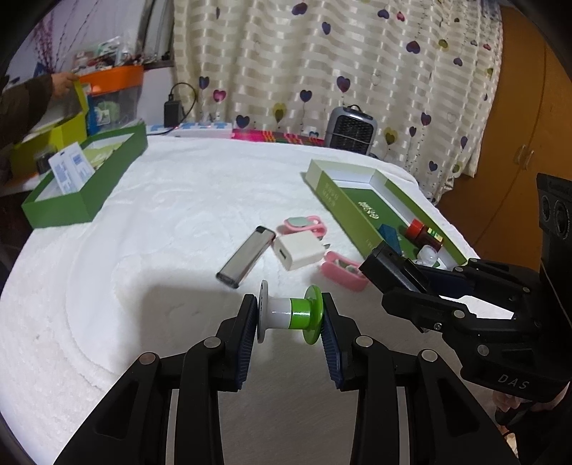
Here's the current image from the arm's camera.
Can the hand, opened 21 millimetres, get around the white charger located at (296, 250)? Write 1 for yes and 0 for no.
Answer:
0
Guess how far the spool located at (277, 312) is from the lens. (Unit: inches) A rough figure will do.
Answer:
4 inches.
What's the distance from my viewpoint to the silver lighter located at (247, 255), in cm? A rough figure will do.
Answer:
20 centimetres.
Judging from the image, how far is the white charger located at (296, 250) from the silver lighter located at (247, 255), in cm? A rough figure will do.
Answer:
5 centimetres.
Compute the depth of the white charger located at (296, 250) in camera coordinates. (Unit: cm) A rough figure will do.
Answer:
20 centimetres.
